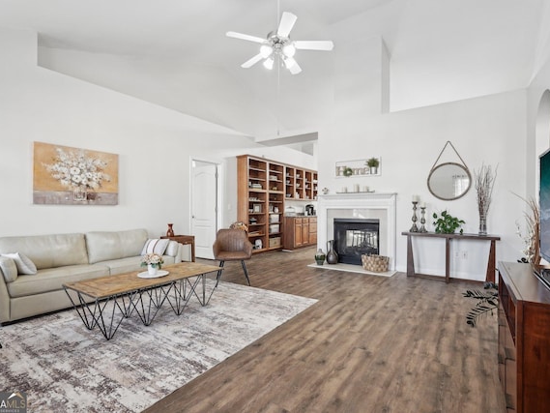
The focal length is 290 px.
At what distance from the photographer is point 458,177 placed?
15.1ft

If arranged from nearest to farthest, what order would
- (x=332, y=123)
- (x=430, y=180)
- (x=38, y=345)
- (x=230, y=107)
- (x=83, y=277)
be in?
1. (x=38, y=345)
2. (x=83, y=277)
3. (x=430, y=180)
4. (x=332, y=123)
5. (x=230, y=107)

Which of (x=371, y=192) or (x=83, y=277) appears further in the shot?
(x=371, y=192)

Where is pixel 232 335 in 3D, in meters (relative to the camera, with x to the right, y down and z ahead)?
(-0.38, 1.16, 2.58)

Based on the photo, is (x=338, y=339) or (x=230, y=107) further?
(x=230, y=107)

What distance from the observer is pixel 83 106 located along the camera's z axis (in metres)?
4.19

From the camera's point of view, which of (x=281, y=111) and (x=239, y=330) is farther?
(x=281, y=111)

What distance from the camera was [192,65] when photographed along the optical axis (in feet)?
19.7

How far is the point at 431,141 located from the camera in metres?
4.81

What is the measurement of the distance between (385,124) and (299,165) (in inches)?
161

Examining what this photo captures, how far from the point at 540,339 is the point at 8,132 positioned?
5.13 m

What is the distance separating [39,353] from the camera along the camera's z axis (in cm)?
225

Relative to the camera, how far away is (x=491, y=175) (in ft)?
14.3

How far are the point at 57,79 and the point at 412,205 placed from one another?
5.74 meters

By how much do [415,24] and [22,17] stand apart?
222 inches

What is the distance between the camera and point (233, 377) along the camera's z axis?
1.94m

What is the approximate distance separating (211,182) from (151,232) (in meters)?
1.94

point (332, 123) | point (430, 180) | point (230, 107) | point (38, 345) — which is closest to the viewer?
point (38, 345)

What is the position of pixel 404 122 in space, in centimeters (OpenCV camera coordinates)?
(227, -147, 502)

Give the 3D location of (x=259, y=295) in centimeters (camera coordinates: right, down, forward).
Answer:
(-20, 116, 372)

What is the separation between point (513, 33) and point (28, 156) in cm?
723

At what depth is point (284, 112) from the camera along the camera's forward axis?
7336 millimetres

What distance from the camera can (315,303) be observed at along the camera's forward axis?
11.3 ft
